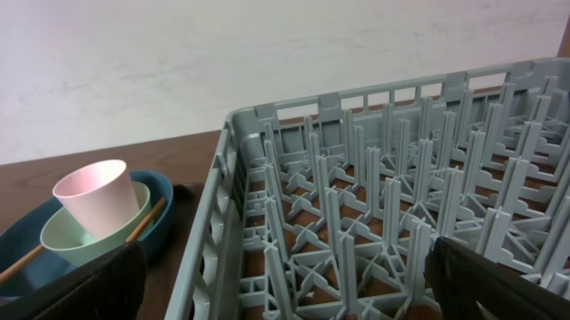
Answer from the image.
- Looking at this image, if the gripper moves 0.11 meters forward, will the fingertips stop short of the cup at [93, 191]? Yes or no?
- yes
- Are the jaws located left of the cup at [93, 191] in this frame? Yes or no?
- no
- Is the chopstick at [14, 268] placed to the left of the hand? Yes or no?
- yes
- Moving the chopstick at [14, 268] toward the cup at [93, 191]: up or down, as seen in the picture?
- up
